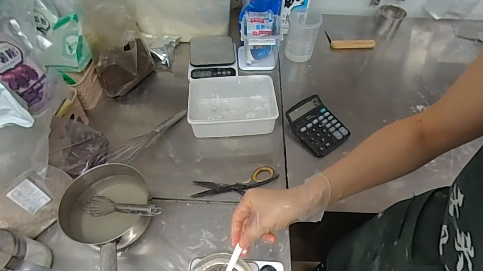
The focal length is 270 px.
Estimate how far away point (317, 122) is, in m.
0.692
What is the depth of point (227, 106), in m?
0.681
